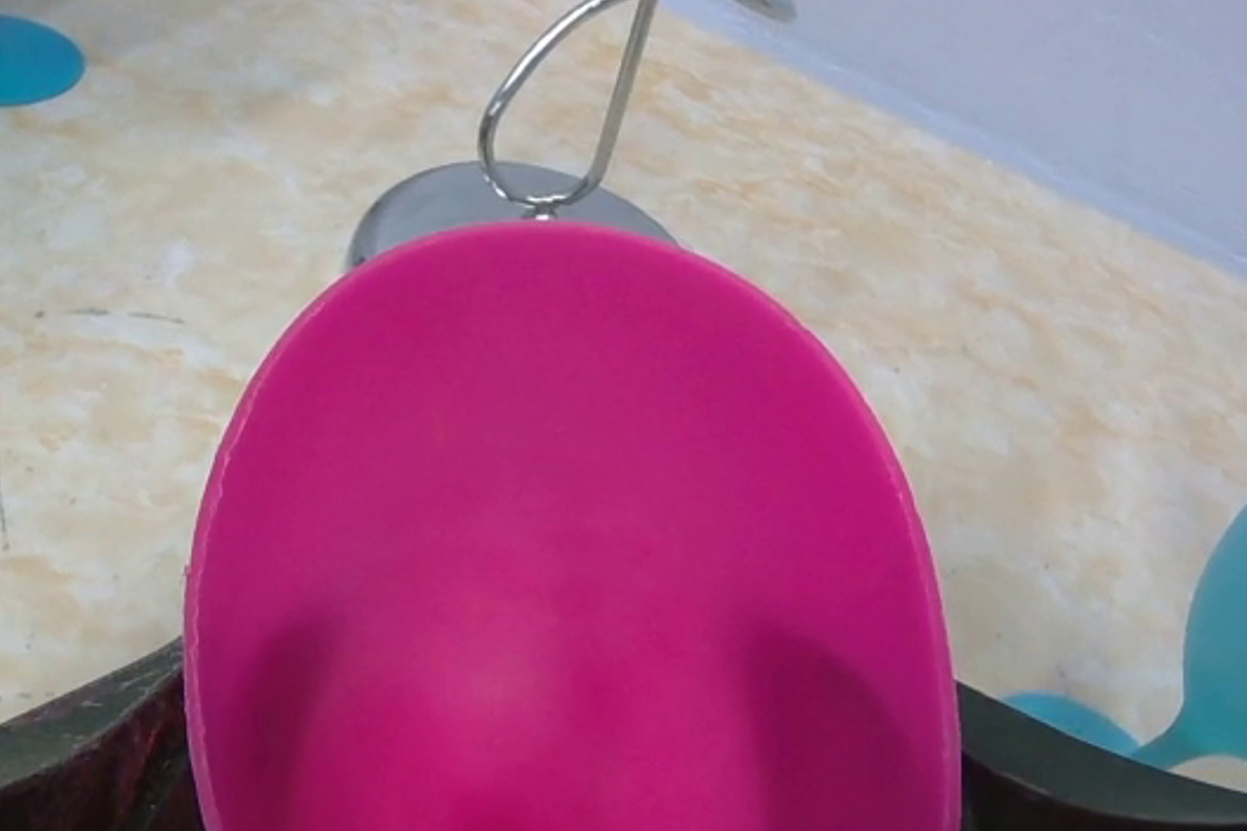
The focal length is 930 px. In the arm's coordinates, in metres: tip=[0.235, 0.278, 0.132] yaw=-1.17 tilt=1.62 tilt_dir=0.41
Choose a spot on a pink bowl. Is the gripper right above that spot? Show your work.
Pink bowl: at (572, 716)
Spot straight below the gripper: (541, 614)
Error right in the picture ≈ 0.002 m
Error up in the picture ≈ -0.025 m
Picture right, in the arm's axes = (cos(yaw), sin(yaw)) = (cos(-1.17), sin(-1.17)) = (0.390, -0.921)
Picture up, in the arm's axes = (-sin(yaw), cos(yaw)) = (0.921, 0.390)
Move = error right × picture right + error up × picture up = 0.002 × (0.390, -0.921) + (-0.025) × (0.921, 0.390) = (-0.022, -0.012) m
Goal = tip + move = (0.235, 0.278) + (-0.022, -0.012) = (0.213, 0.266) m
Distance to move = √((-0.022)² + (-0.012)²) = 0.025 m
Lined up (within 0.02 m)? 0.025 ≥ 0.02, so no
